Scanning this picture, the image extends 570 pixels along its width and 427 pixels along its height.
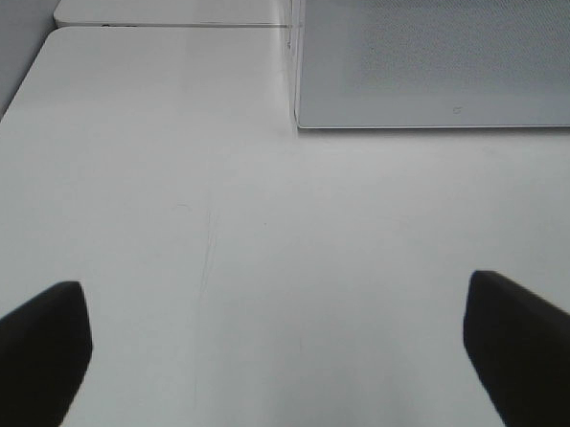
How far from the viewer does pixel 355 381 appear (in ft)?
1.240

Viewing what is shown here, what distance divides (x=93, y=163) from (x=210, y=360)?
270 mm

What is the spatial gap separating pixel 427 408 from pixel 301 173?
10.28 inches

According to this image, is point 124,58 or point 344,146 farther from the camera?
point 124,58

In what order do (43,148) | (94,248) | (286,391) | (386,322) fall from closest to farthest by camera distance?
(286,391) < (386,322) < (94,248) < (43,148)

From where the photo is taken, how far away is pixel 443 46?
0.466 meters

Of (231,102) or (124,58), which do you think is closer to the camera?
(231,102)

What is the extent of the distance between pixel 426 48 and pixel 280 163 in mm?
192

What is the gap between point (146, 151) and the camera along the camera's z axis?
539 mm

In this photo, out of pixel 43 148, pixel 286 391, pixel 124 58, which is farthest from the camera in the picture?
pixel 124 58

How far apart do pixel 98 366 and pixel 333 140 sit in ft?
1.112

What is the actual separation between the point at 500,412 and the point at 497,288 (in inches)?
1.11

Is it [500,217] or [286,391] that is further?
[500,217]

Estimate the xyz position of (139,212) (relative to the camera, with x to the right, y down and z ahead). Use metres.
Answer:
(-0.148, -0.002, 0.482)

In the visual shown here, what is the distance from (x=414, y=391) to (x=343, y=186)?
21.7cm

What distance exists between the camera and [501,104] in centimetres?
52.7

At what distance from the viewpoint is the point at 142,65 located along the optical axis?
64.6cm

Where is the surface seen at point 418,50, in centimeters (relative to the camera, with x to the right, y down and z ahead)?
(13.2, -16.2, 46.7)

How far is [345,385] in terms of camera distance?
37.5 cm

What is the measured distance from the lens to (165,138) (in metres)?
0.554

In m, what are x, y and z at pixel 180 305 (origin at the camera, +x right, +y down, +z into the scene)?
(-0.091, 0.080, 0.416)

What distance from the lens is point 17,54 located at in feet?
2.043

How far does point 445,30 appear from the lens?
45.3cm
